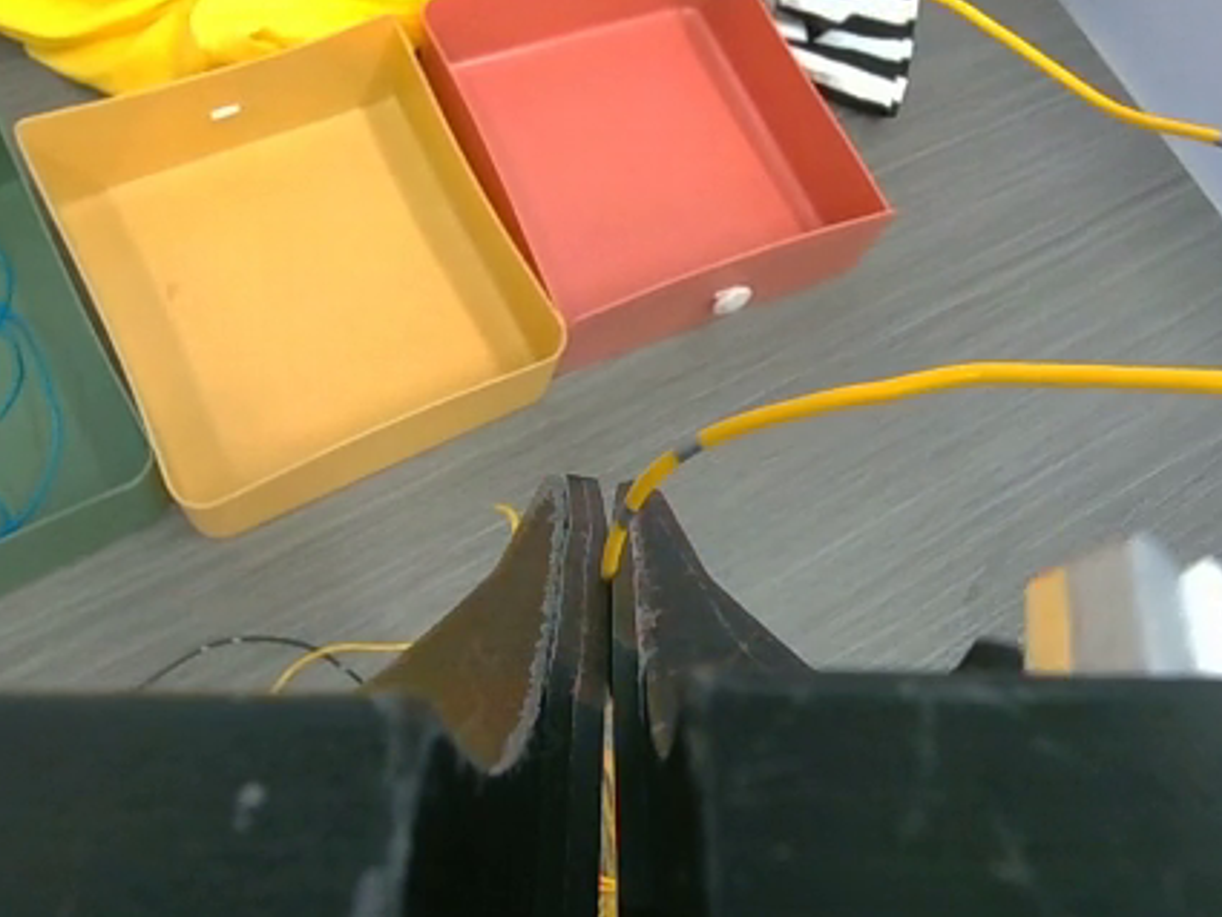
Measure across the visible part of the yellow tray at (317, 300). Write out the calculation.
True size ≈ 20.3 cm
Opposite edges: (218, 72), (390, 462)
Size in pixels = sqrt((390 - 218)^2 + (462 - 72)^2) = 426 px
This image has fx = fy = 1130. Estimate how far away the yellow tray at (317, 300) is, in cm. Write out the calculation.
Depth = focal length * true size / size in pixels = 1130 * 20.3 / 426 = 53.8 cm
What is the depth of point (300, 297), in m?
0.556
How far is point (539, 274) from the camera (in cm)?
52.5
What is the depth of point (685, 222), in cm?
61.7
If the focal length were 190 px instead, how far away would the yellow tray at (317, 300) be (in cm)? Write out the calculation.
Depth = focal length * true size / size in pixels = 190 * 20.3 / 426 = 9.1 cm
